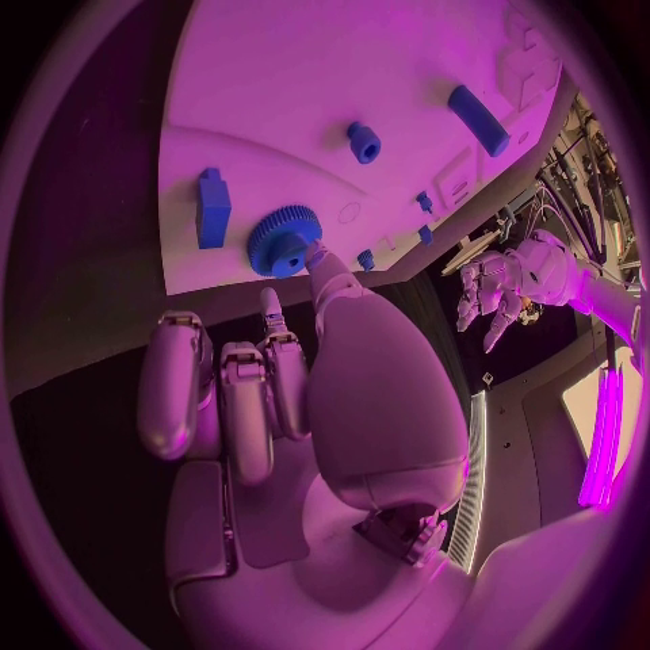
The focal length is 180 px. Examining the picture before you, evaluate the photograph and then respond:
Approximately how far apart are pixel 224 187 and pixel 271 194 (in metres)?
0.038

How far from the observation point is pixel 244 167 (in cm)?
7.3

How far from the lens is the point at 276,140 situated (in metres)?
0.061

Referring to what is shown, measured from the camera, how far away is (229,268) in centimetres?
13.6

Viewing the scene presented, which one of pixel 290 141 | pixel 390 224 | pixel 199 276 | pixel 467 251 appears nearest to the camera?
pixel 290 141

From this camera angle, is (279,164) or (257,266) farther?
(257,266)

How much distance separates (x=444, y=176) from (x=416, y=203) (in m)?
0.046

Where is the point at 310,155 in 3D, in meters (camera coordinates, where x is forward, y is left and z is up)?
(0.075, 0.005, 0.067)

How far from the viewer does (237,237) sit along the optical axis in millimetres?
112

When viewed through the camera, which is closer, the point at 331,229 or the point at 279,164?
the point at 279,164

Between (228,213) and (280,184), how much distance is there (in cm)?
4.4

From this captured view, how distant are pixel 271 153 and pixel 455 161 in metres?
0.184

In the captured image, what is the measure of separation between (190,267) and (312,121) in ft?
0.357

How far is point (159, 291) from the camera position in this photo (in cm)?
11.1

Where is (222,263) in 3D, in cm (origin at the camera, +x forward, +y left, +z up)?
(12.6, 7.5, 3.8)

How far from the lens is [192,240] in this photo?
3.60 inches

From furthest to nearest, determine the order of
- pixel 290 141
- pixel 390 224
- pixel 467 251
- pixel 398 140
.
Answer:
pixel 467 251 > pixel 390 224 > pixel 398 140 > pixel 290 141

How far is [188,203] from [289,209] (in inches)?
2.46

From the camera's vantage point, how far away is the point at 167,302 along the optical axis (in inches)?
4.86

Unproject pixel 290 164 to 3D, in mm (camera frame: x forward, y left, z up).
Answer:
(84, 16, 70)

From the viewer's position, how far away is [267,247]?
4.67 inches

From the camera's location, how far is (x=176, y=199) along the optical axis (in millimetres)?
66

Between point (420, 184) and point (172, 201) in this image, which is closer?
point (172, 201)
